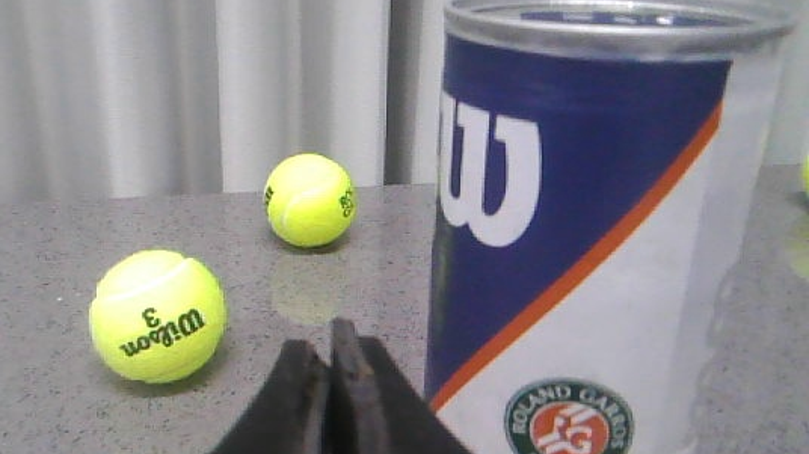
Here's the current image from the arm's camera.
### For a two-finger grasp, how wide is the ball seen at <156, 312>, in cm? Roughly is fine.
Looks like 7 cm.

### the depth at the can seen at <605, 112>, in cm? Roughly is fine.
Looks like 14 cm.

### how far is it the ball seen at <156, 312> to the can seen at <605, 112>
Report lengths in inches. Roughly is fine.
It's about 10 in.

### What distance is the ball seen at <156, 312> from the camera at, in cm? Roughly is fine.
Around 35 cm.

